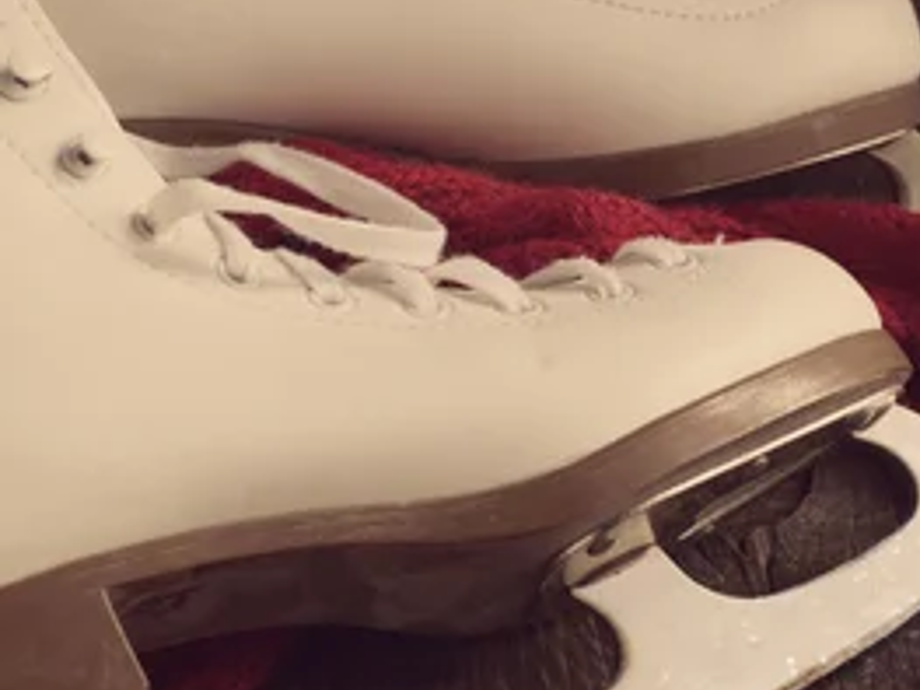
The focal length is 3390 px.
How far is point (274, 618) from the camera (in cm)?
71.5
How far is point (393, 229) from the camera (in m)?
0.708
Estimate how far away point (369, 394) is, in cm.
68.5
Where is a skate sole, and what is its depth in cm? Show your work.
Location: (645, 162)
Edge pixels: (127, 127), (918, 120)
Span in the image = √((918 − 127)² + (127 − 120)²) = 791 px
Physical span ≈ 19.2 cm
Distance = focal length × physical span / span in the image = 3390 × 19.2 / 791 = 82.3 cm
